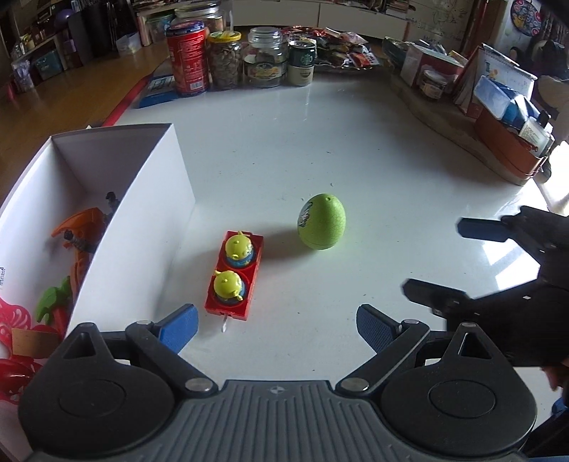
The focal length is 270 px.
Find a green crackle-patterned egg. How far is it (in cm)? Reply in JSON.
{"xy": [318, 222], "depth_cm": 24.2}
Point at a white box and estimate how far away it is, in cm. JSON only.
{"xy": [135, 213], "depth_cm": 18.1}
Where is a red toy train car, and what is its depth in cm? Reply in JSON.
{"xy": [235, 276], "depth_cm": 22.4}
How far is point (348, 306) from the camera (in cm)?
25.7
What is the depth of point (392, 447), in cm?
3.8
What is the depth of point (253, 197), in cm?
32.5
